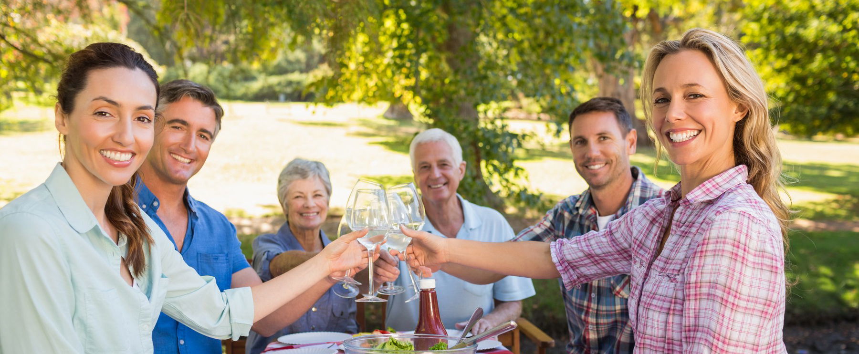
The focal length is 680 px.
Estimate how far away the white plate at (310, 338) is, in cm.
305.7
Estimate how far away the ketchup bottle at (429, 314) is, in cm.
256.1
